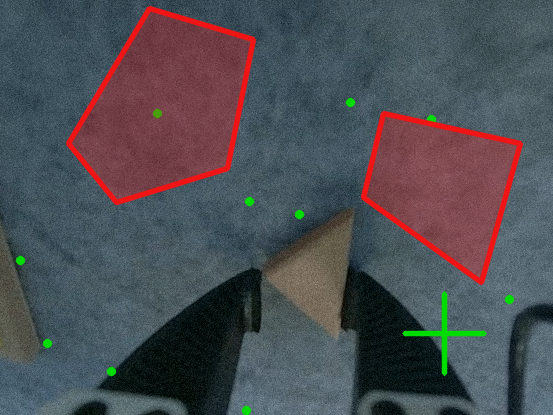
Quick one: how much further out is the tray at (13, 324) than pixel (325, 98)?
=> 6.5 cm
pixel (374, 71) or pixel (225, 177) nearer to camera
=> pixel (374, 71)
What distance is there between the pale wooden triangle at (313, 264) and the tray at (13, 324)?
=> 12.5 cm
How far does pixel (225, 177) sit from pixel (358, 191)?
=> 3.4 cm
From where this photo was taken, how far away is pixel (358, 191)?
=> 9.9 cm
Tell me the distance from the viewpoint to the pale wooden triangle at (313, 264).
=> 10.4 cm
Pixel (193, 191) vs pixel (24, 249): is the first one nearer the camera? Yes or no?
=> yes
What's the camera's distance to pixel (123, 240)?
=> 12.3 cm
